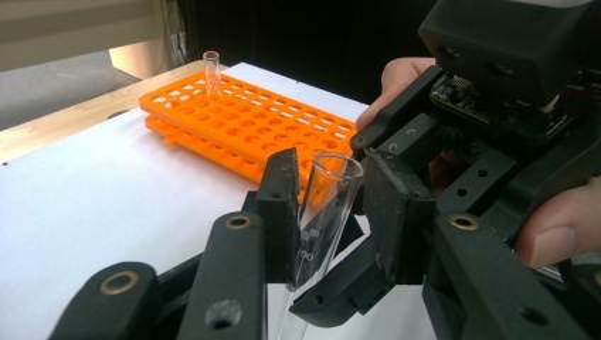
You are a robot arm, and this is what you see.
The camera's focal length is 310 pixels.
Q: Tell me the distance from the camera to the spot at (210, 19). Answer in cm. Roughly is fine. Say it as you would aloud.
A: One hundred thirty centimetres
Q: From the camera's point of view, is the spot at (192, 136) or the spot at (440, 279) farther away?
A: The spot at (192, 136)
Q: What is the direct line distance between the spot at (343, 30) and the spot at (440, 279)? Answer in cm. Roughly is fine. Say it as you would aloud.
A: One hundred fourteen centimetres
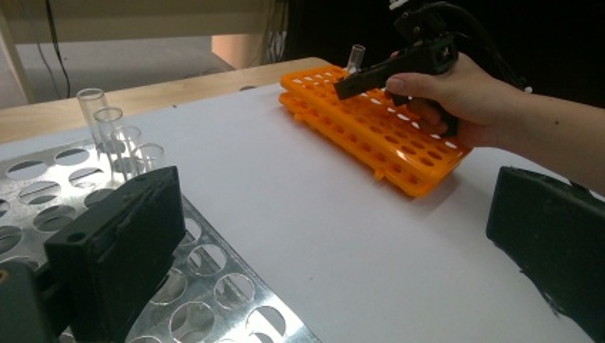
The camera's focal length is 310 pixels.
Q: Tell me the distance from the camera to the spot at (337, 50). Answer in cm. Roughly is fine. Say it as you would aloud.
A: One hundred forty-four centimetres
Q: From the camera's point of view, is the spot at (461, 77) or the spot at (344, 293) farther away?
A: The spot at (461, 77)
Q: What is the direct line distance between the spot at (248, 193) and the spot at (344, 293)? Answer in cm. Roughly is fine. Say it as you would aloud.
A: Thirteen centimetres
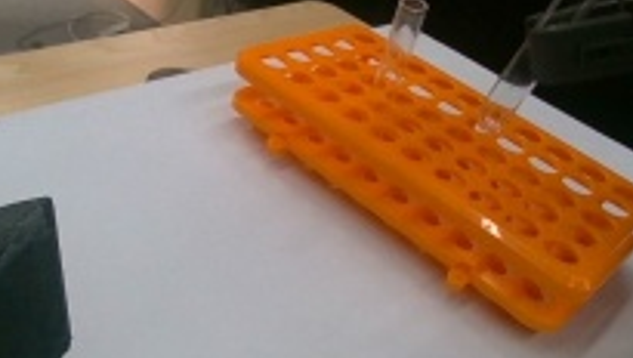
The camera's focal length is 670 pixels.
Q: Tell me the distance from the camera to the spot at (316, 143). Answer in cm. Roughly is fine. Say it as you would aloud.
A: Forty centimetres
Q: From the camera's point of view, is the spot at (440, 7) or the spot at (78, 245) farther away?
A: The spot at (440, 7)
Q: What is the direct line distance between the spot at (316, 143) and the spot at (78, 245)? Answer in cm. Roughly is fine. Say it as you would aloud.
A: Fifteen centimetres
